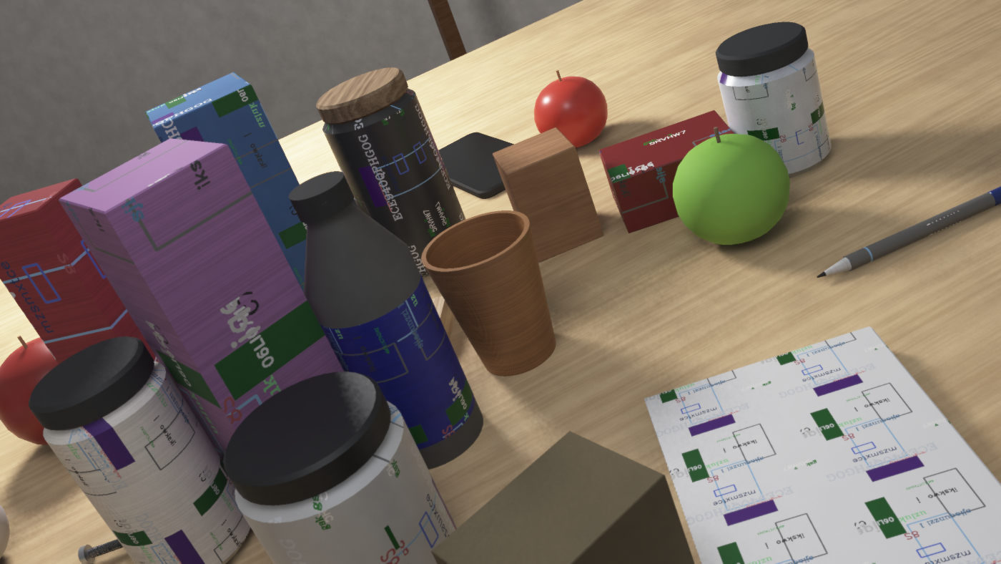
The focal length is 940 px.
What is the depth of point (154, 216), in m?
0.42
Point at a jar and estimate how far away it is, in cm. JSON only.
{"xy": [140, 455], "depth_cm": 46.8}
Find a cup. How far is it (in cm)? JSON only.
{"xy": [495, 289], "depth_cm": 53.8}
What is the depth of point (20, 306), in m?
0.55
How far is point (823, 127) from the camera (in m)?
0.66
